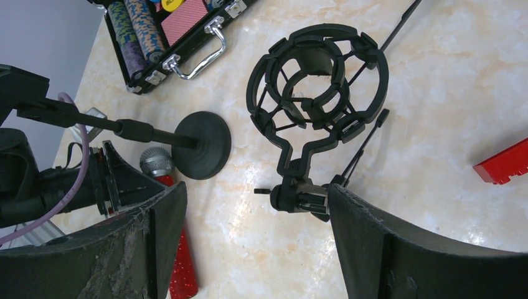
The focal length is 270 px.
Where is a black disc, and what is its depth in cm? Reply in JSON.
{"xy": [200, 162], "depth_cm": 41.2}
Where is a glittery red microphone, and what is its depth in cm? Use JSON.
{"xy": [156, 164], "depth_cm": 42.7}
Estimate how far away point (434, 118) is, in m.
0.302
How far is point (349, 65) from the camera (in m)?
0.350
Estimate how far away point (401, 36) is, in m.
0.327
